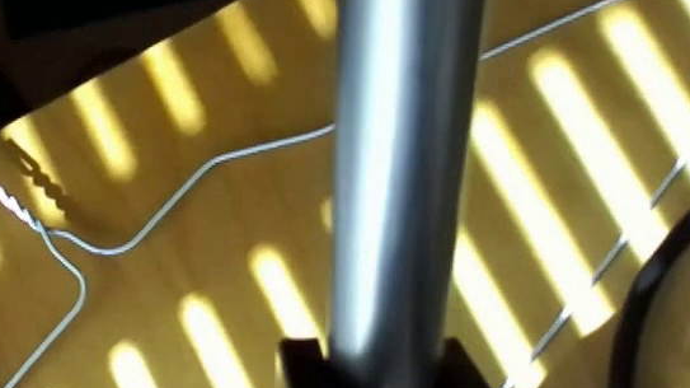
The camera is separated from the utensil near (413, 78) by 12 cm.
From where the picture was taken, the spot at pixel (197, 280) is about 31 cm away.
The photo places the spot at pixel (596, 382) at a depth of 30 cm.
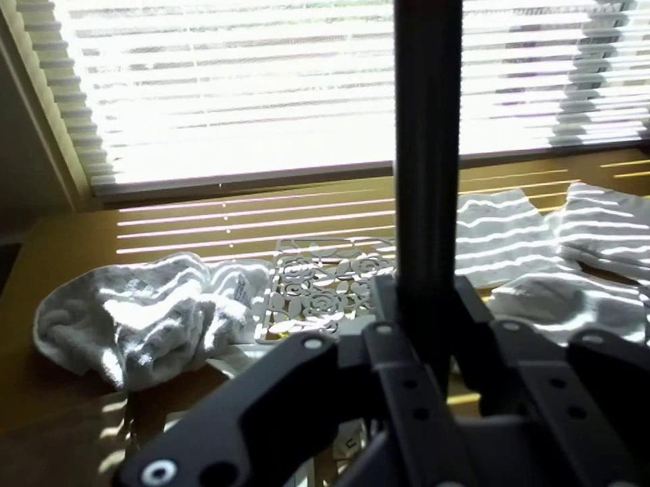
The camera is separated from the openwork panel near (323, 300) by 51 cm.
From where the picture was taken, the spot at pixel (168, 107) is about 69 cm away.
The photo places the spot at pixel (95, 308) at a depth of 51 cm.
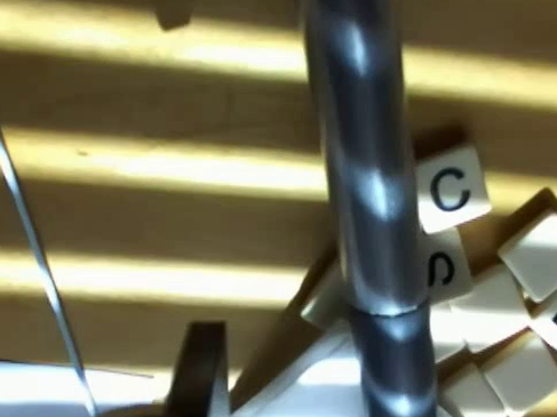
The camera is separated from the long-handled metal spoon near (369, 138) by 17 cm.
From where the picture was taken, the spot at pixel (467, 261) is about 21 cm away.
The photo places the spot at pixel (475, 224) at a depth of 22 cm.
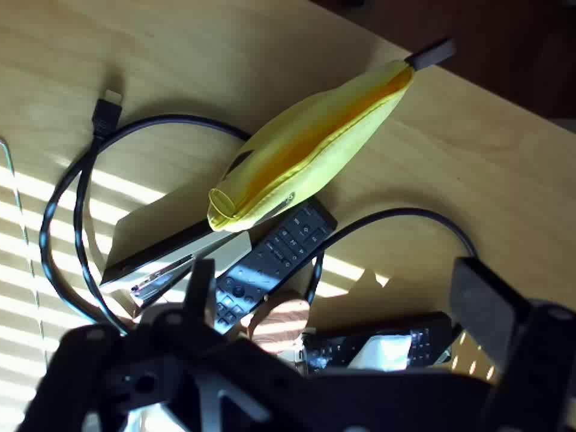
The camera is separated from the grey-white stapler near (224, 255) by 40 cm.
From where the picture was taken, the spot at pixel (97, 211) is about 39 cm away.
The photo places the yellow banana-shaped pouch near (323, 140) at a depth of 35 cm.
